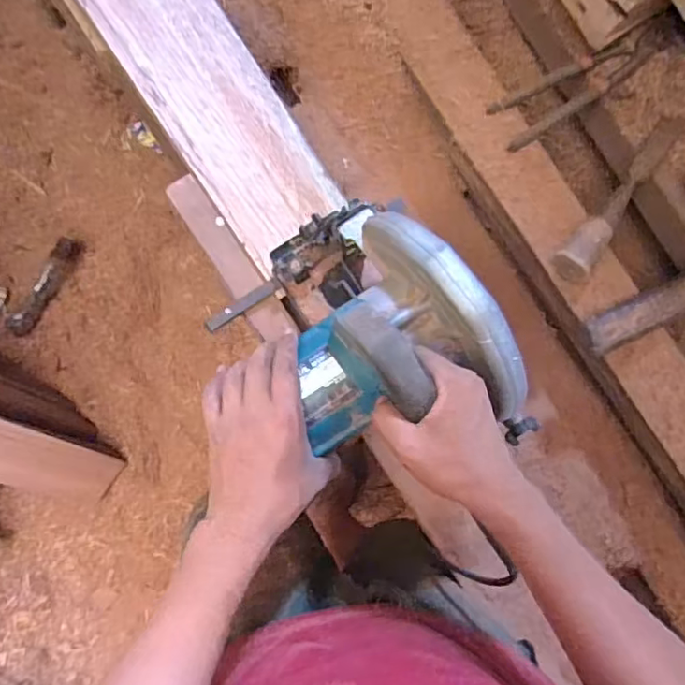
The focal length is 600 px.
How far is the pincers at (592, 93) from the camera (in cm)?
64.8
